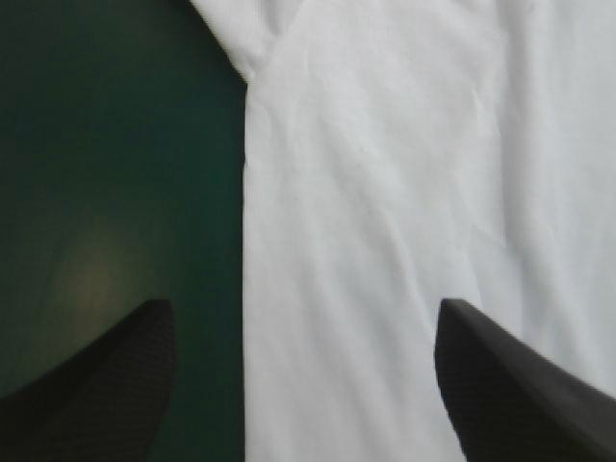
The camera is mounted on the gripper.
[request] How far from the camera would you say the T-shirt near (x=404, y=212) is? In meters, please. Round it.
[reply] 0.24 m
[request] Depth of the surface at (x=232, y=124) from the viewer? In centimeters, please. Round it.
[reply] 24 cm
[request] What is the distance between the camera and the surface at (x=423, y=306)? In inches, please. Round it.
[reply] 9 in
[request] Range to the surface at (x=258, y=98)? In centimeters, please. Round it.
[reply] 23 cm
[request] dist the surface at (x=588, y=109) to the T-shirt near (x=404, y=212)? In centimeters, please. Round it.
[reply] 11 cm
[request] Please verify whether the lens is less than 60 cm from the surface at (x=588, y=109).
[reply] Yes
